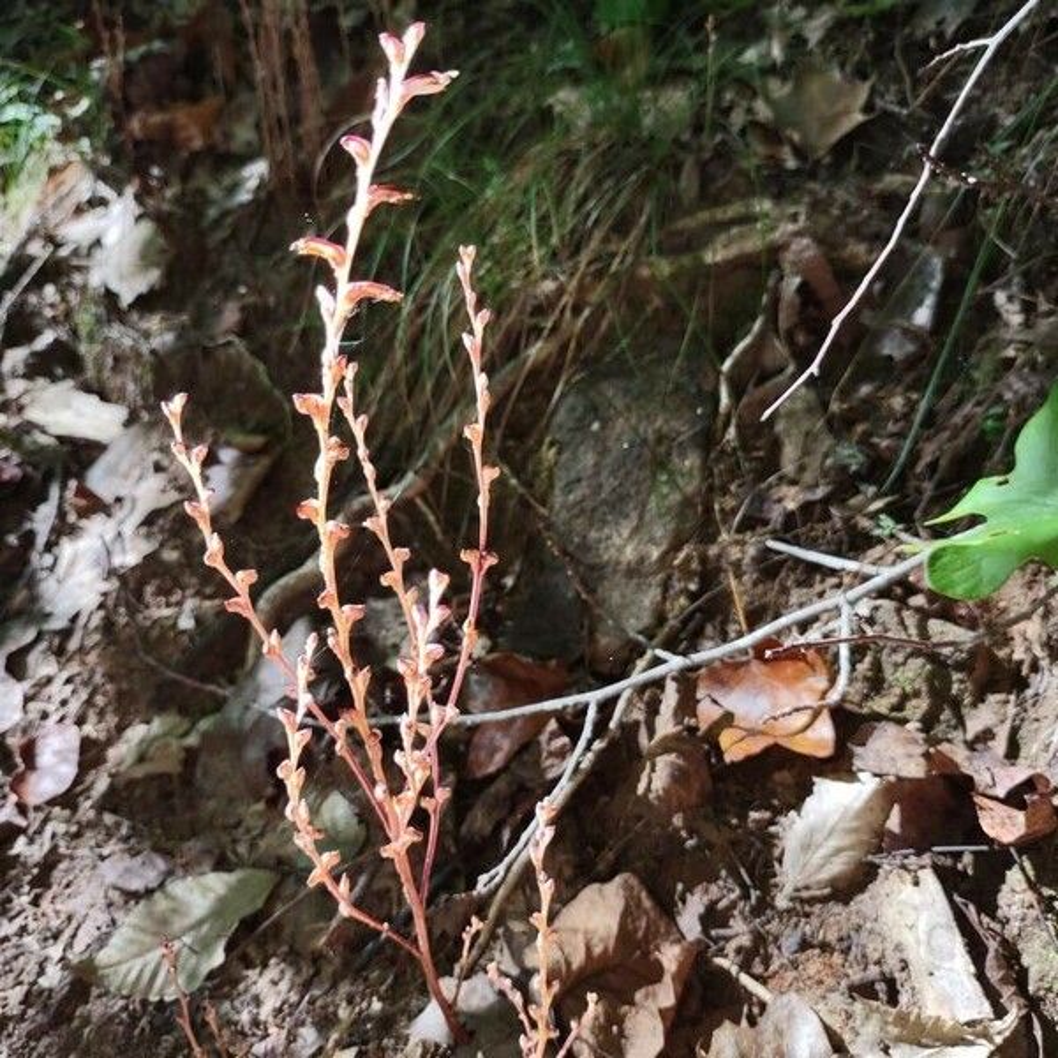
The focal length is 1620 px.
Q: Please work out how wide the dried brown leaf at pixel (619, 967) is.
A: 0.087m
B: 0.049m
C: 0.028m
A: B
Q: Give me the direct distance from the fallen branch at pixel (690, 660) to the dried brown leaf at pixel (619, 967).
A: 0.021m
B: 0.043m
C: 0.089m
A: C
Q: i need the depth for the bare twig at pixel (822, 558)
A: 0.279m
B: 0.489m
C: 0.159m
A: B
Q: Let me know the length of the bare twig at pixel (822, 558).
A: 0.280m
B: 0.142m
C: 0.036m
D: 0.072m
A: C
